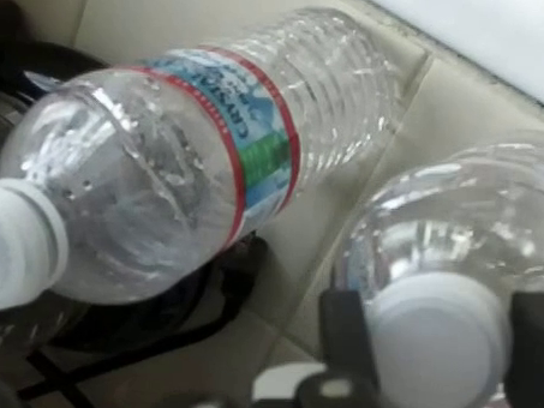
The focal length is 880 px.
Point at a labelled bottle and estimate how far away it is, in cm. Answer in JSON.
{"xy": [155, 160], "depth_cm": 22.3}
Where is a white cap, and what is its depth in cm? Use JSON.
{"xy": [1, 222], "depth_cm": 20.0}
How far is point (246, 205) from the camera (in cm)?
24.8
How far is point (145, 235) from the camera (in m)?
0.22
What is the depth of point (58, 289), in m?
0.23
